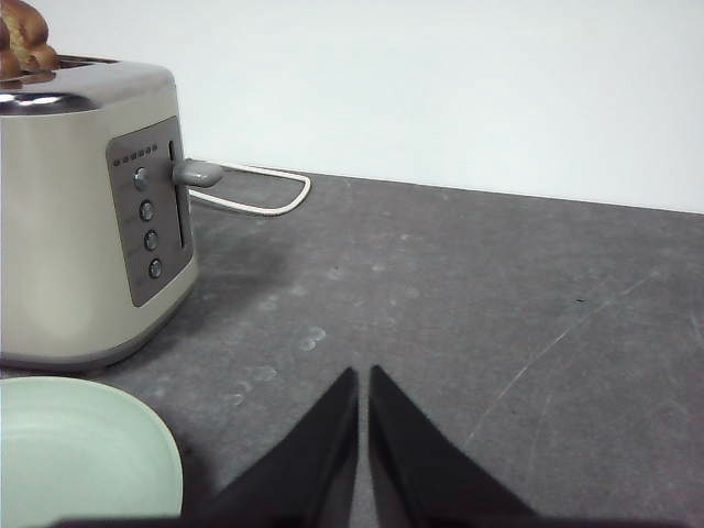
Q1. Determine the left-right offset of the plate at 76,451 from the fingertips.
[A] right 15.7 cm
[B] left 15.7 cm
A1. [B] left 15.7 cm

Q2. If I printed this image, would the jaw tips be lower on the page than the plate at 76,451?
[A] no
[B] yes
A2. [A] no

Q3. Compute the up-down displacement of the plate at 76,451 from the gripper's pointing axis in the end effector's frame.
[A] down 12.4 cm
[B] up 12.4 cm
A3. [A] down 12.4 cm

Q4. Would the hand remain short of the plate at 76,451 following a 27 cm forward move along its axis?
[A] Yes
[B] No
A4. [B] No

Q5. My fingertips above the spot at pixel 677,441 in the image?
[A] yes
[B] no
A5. [A] yes

